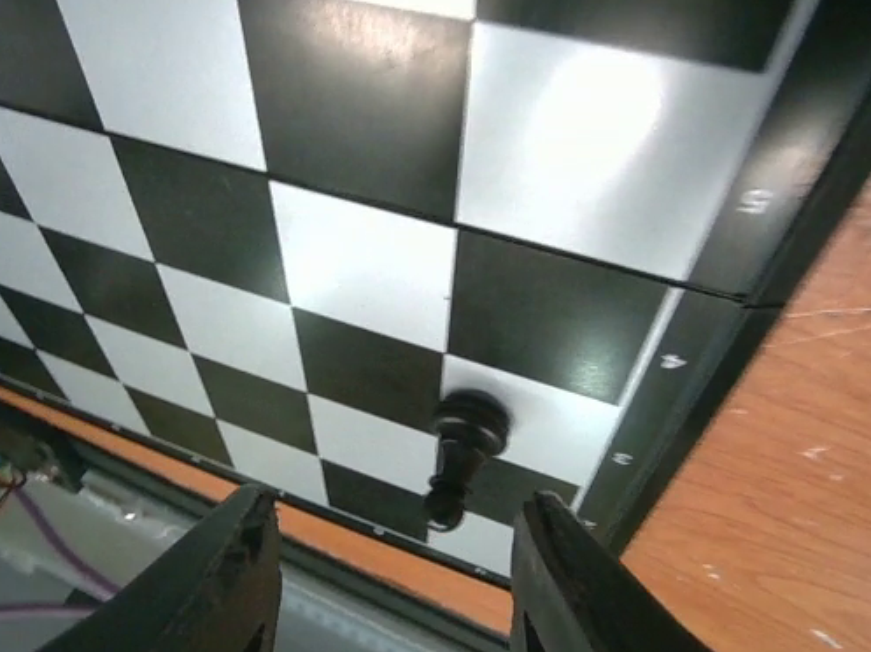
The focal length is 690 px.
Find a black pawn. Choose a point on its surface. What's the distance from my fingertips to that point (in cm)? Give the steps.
Where the fingertips would meet: at (404, 514), depth ~ 9.6 cm
Black pawn: at (470, 419), depth ~ 12.9 cm
Forward = object depth - fingertip depth = 12.9 - 9.6 = 3.3 cm
Right of the fingertips ~ 1.3 cm
Down from the fingertips ~ -0.6 cm
Total distance = sqrt(forward**2 + right**2 + down**2) = sqrt(3.3**2 + 1.3**2 + (-0.6)**2) = 3.6 cm
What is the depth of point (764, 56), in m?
0.07
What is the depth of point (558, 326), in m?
0.11
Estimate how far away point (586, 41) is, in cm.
7.5
